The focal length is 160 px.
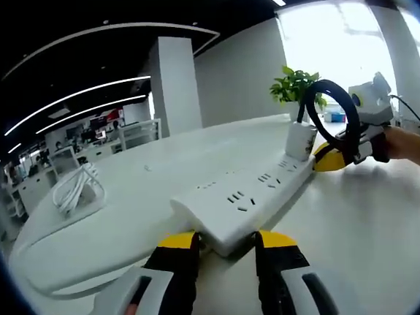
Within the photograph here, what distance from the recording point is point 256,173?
15.7 centimetres

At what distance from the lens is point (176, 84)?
2.678m

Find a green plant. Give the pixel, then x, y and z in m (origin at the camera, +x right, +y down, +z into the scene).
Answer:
(294, 87), at (0.471, -0.404, 0.717)

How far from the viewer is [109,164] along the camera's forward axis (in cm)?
52.7

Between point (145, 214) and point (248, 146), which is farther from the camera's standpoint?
point (248, 146)

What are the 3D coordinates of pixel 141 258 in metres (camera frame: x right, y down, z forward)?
(-0.062, 0.087, 0.103)

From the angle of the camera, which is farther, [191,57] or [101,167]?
[191,57]

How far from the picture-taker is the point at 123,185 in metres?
0.282

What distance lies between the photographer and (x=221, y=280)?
0.081m

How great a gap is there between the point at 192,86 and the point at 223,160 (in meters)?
2.940

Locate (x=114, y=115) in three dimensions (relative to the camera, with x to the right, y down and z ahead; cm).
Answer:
(-338.9, -148.5, 454.5)

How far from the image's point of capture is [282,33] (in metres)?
1.699

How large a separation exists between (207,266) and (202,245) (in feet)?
0.072

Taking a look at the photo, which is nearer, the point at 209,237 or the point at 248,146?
the point at 209,237

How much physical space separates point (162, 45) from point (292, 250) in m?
3.267

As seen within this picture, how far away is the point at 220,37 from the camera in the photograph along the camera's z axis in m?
2.591

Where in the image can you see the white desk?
[377,219]

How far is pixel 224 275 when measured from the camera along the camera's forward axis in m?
0.085

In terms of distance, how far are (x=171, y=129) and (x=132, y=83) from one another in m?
3.340
